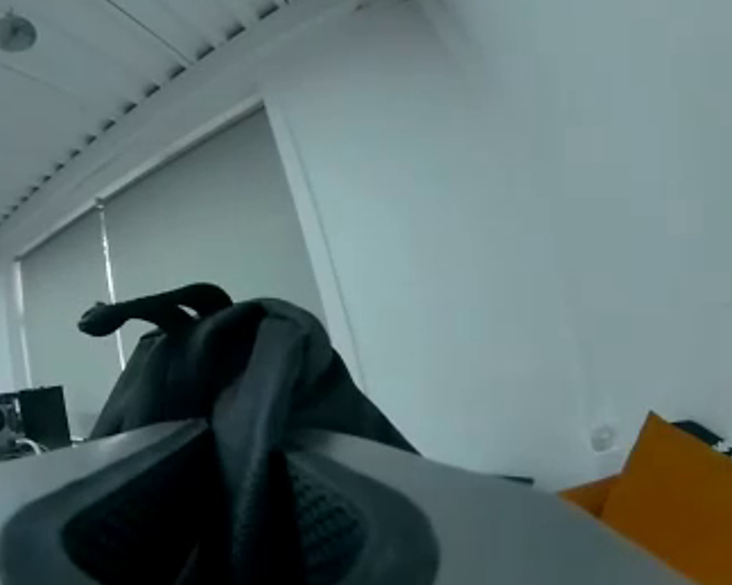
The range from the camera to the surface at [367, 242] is 1.55 metres.
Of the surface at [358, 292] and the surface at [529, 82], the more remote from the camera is the surface at [358, 292].
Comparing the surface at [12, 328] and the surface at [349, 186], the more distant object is the surface at [12, 328].
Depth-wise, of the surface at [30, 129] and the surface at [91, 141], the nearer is the surface at [30, 129].
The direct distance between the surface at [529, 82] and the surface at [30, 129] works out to 2.69 metres.
